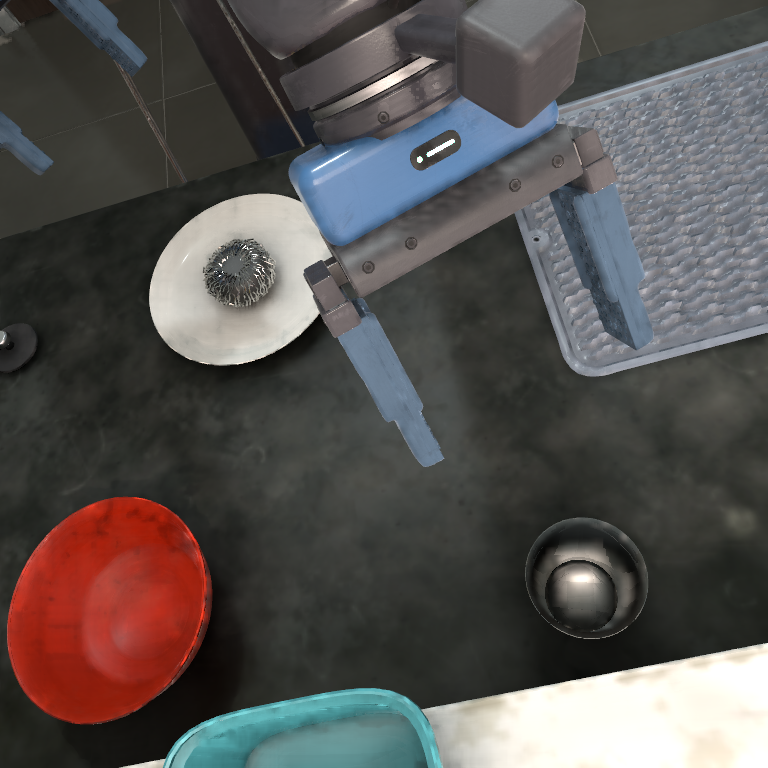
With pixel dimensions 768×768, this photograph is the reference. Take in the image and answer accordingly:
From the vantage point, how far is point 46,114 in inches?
86.43

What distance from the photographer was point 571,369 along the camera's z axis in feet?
1.985

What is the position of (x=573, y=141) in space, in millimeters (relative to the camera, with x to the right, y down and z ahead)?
(71, -91, 264)

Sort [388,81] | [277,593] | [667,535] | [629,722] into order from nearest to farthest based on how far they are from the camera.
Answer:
[388,81], [629,722], [667,535], [277,593]

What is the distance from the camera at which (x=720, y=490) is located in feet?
1.769

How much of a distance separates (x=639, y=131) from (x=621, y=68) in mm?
89

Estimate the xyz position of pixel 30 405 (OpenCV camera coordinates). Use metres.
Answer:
(-0.362, 0.022, 0.718)

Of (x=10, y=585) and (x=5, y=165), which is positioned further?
(x=5, y=165)

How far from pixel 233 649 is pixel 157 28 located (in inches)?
88.03

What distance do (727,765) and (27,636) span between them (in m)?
0.500

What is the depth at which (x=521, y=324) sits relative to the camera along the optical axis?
0.633 m

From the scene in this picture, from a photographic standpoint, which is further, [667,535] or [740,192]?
[740,192]

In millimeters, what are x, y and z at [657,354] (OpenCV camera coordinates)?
(229, -25, 588)

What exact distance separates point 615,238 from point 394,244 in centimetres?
9.4

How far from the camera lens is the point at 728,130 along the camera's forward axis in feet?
2.179

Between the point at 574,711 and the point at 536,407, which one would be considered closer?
the point at 574,711

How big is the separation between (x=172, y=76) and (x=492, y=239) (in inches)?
71.84

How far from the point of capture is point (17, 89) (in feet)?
7.477

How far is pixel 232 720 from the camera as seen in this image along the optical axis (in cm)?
31.4

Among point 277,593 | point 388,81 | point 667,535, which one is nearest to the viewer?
point 388,81

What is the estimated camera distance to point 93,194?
200.6cm

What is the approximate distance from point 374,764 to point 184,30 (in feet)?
7.741

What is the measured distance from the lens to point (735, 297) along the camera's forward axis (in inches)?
23.48
